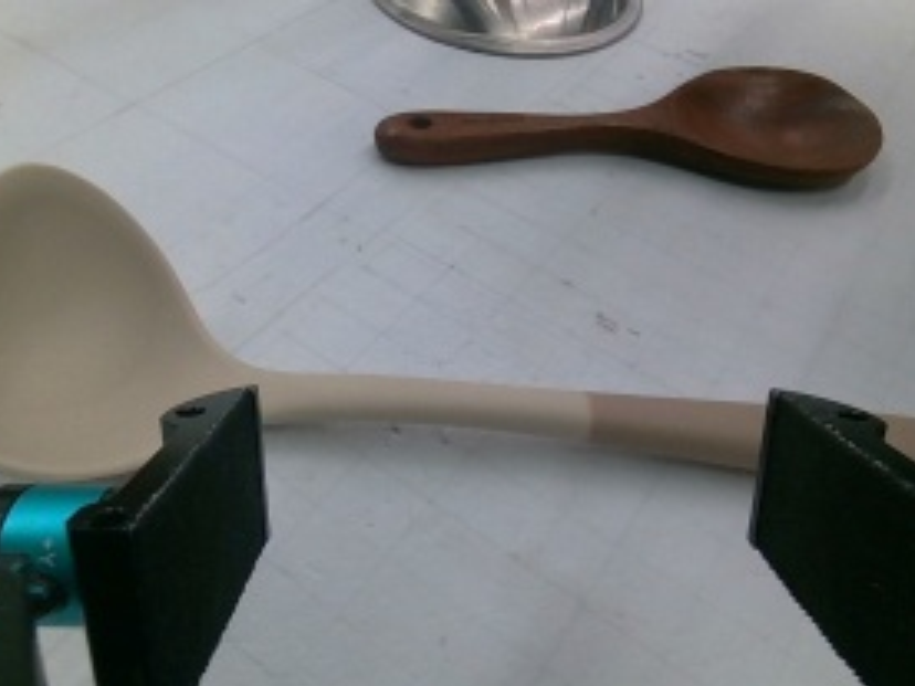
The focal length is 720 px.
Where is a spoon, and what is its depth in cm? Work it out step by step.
Pixel: (760, 124)
Edges: (376, 127), (880, 127)
Span in pixels = 880 - 376 = 504 px
Actual span: about 21.3 cm
Distance = focal length * actual span / span in pixels = 720 * 21.3 / 504 = 30.4 cm
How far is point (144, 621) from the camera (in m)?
0.07
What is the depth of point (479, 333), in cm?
23.5
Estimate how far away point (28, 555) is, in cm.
7.4
